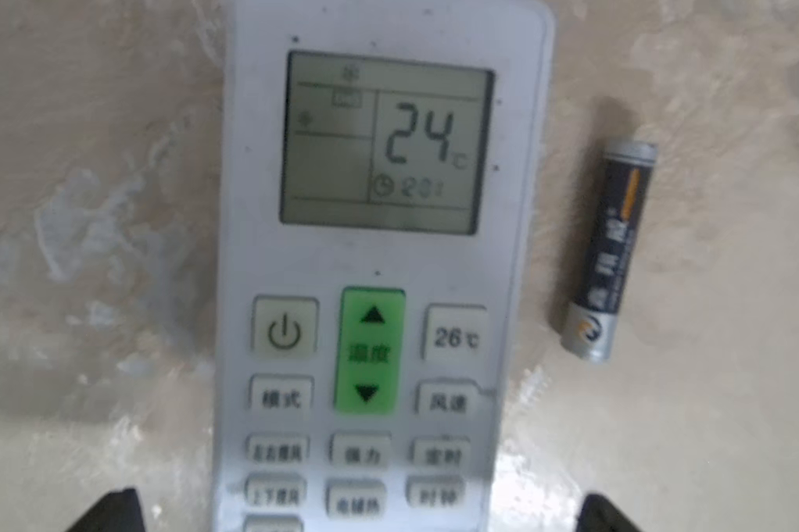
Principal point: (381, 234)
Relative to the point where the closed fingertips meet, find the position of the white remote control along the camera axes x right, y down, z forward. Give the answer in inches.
(0.2, -3.0, -0.3)

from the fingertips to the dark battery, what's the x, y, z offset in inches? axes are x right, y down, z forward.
(2.1, -2.5, 0.3)

